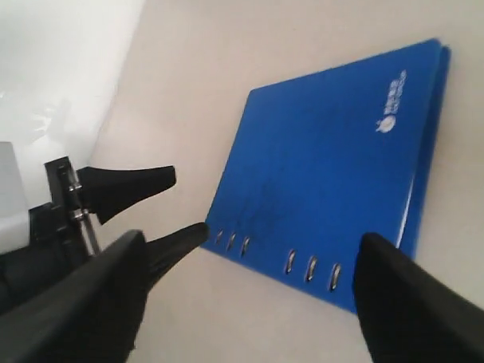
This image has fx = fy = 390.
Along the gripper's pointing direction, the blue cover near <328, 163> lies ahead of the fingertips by 0.14 metres.
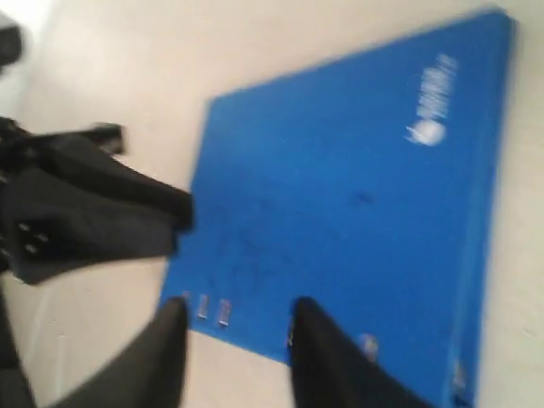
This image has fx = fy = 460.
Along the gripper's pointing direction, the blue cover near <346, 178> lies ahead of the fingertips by 0.10 metres.
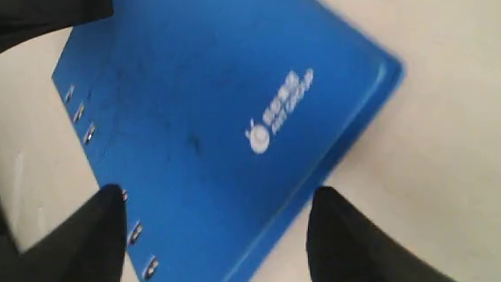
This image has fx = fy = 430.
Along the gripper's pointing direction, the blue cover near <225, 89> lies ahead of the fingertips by 0.06 metres.
